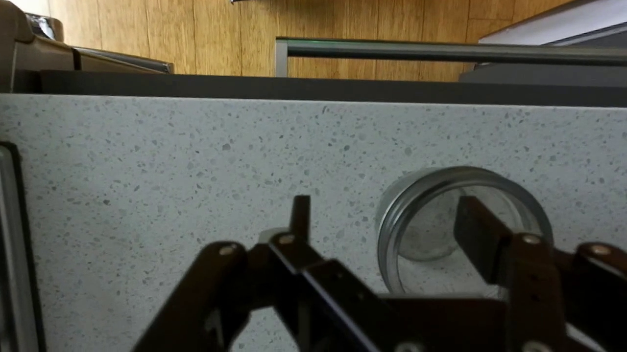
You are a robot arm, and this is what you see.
In this picture, how far from the camera is the surface at column 569, row 207?
A: 0.493 m
B: 0.251 m
B
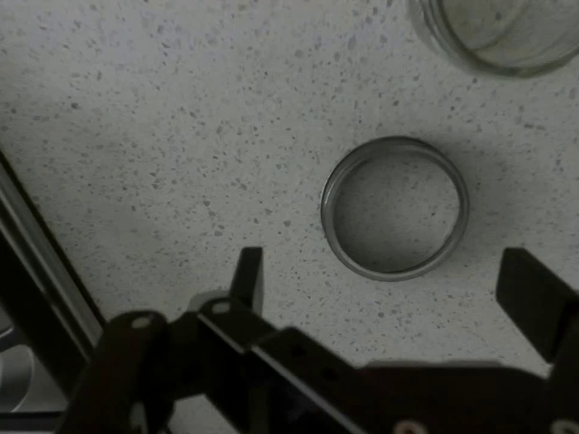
In this picture, how far from the camera is the surface at column 268, row 291?
A: 0.078 m
B: 0.295 m
C: 0.152 m
D: 0.040 m
B
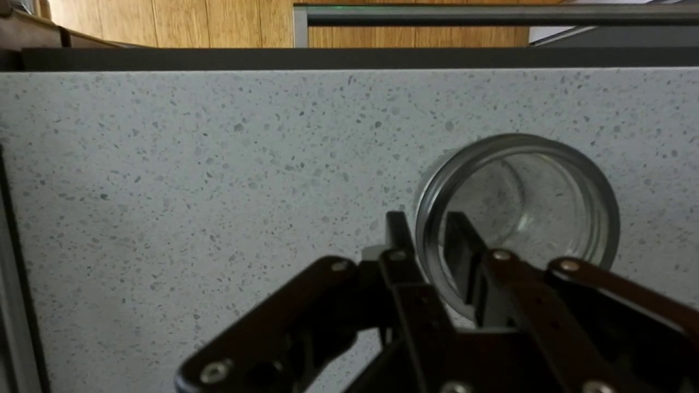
In this picture, how far from the camera is the surface at column 99, row 340?
A: 0.831 m
B: 0.251 m
C: 0.457 m
B
